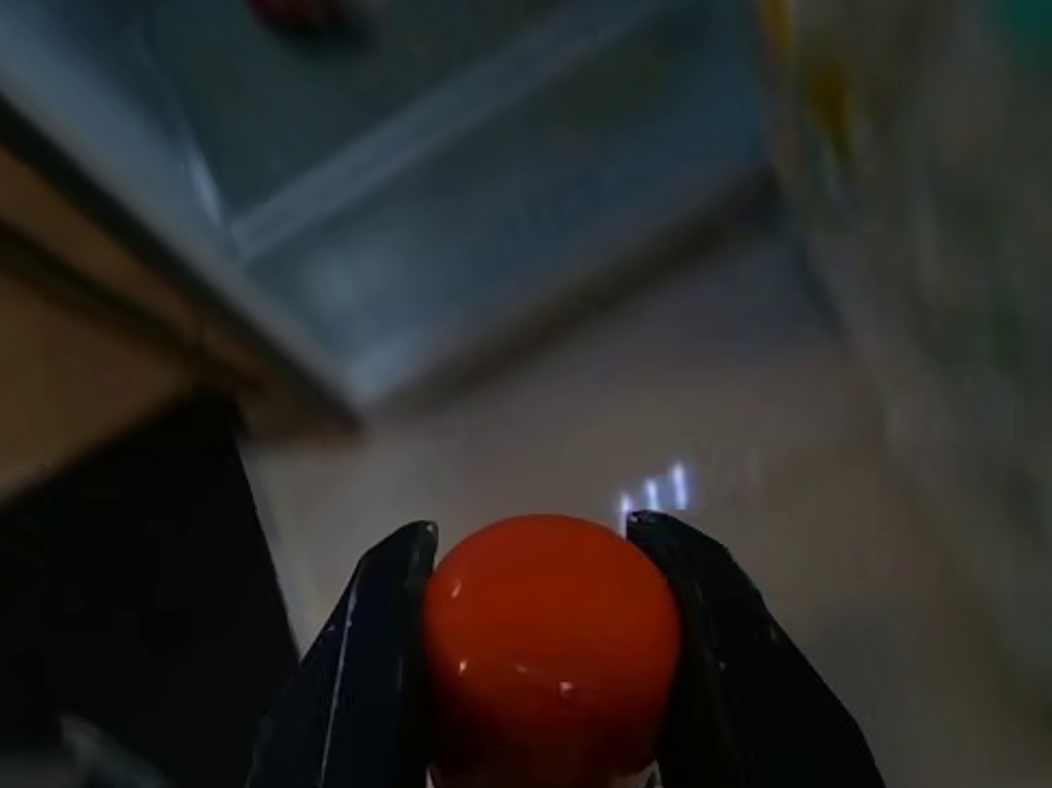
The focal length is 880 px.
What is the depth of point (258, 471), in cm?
91.6
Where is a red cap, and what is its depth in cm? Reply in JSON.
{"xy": [554, 622], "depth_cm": 7.8}
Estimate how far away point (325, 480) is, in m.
0.89
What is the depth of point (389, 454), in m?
0.87
